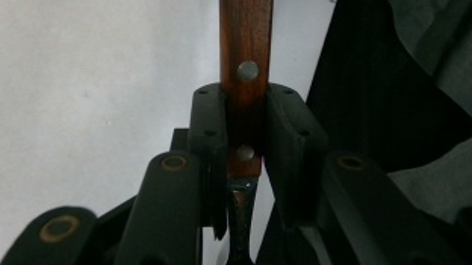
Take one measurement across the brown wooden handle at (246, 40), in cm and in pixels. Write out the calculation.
Physical size ~ 1.2 cm
Opposite edges: (222, 39), (270, 42)
Size in pixels = sqrt((270 - 222)**2 + (42 - 39)**2) = 48 px
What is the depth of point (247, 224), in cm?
9.8
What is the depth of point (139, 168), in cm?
13.8
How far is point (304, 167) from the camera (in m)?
0.070
